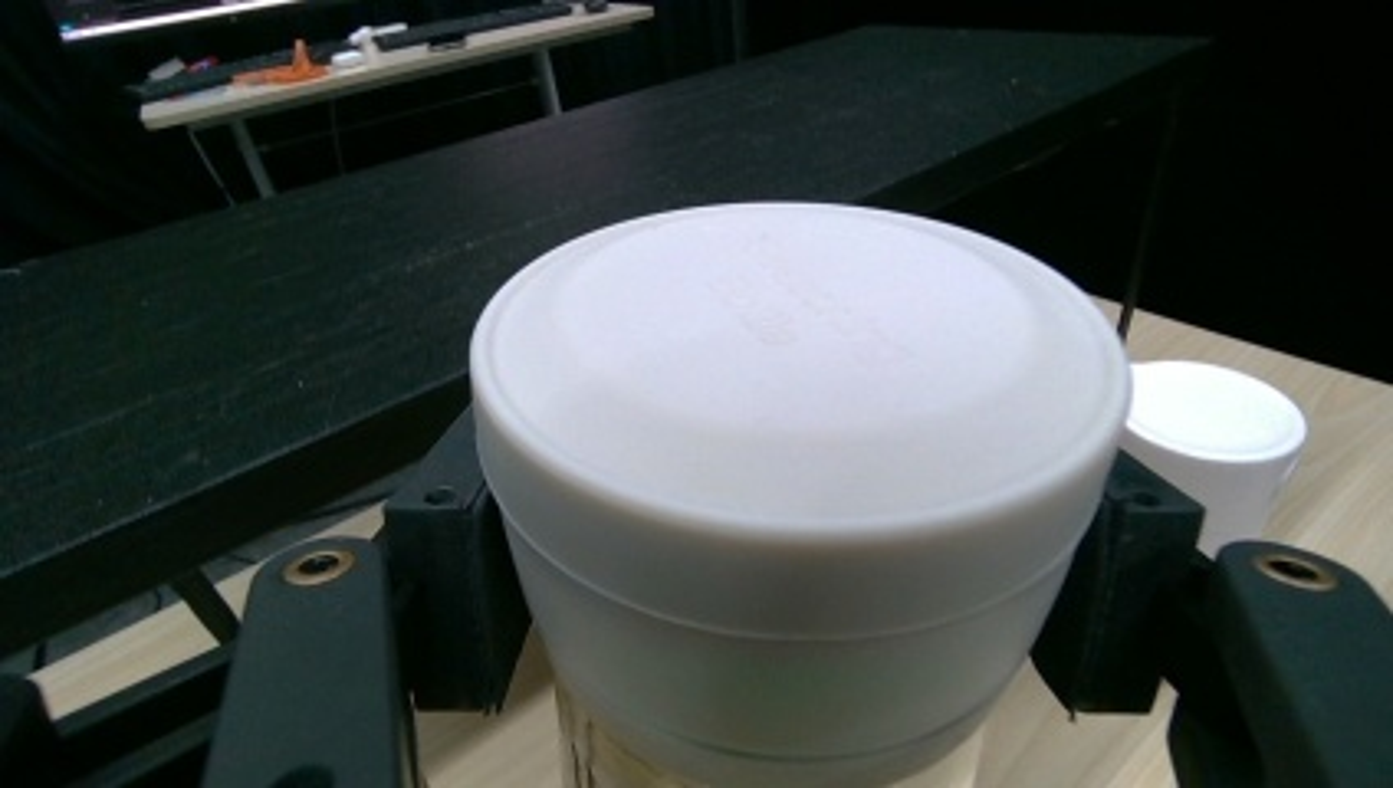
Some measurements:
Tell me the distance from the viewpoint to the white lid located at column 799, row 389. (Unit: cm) Approximately 6.3 centimetres.
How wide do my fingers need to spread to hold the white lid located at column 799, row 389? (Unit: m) I'd estimate 0.056 metres.
